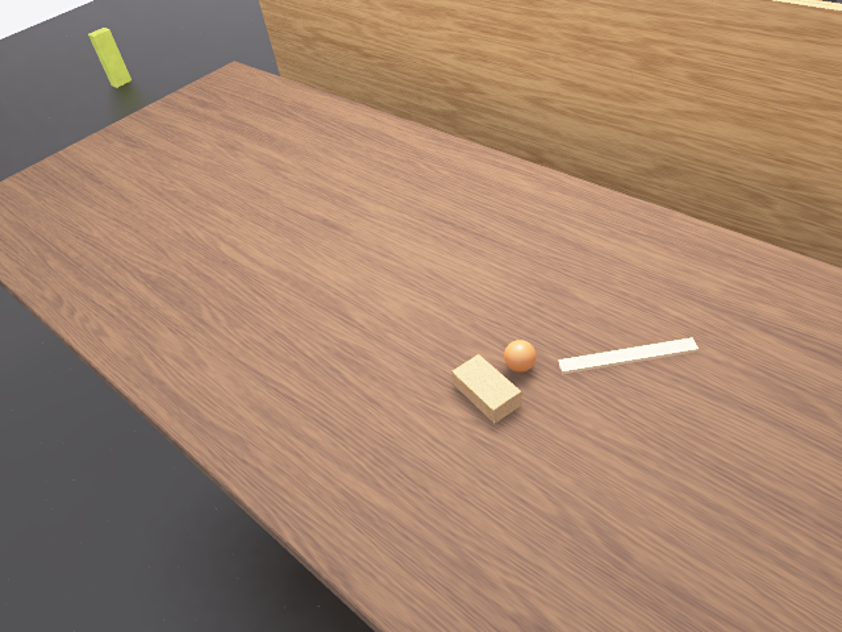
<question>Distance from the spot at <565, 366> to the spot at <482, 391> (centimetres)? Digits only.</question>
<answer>11.6</answer>
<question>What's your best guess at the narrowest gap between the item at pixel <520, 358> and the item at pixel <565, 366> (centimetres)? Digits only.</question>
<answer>3.0</answer>
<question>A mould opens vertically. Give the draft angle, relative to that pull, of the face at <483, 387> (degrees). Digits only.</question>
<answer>89</answer>
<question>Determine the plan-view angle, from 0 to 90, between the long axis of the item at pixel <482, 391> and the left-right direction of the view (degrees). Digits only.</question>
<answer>55</answer>
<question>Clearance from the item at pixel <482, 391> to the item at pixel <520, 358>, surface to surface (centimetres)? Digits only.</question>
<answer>1.9</answer>
